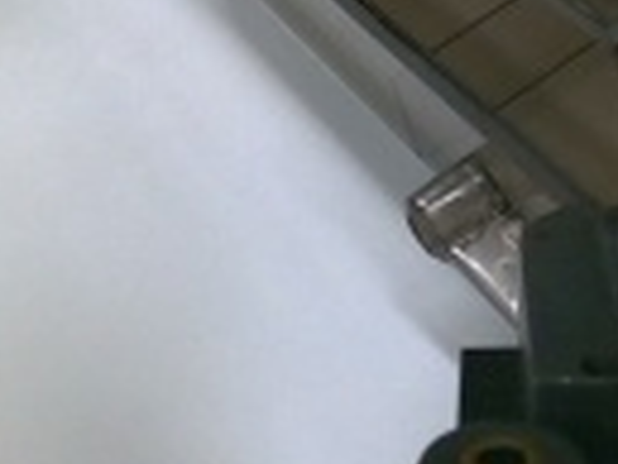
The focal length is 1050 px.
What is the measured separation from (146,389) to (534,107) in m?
0.072

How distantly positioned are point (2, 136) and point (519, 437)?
15.4 cm

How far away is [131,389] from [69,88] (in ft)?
0.233

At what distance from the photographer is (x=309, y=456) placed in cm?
14.2

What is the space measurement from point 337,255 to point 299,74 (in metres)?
0.042

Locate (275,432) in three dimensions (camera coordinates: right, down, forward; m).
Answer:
(-0.004, 0.027, 0.145)

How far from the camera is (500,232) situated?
115mm

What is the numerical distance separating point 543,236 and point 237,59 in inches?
4.44

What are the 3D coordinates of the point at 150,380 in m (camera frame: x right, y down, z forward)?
(-0.022, 0.022, 0.159)

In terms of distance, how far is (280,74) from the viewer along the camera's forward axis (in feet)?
0.618

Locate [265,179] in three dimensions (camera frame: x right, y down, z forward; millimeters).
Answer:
(-6, -9, 175)

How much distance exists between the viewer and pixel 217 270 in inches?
6.56

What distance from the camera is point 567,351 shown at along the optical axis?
0.076 metres

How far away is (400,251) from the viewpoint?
0.512ft

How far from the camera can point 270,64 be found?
0.624 ft

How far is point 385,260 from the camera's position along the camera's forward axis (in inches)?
6.15

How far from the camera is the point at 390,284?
6.02 inches
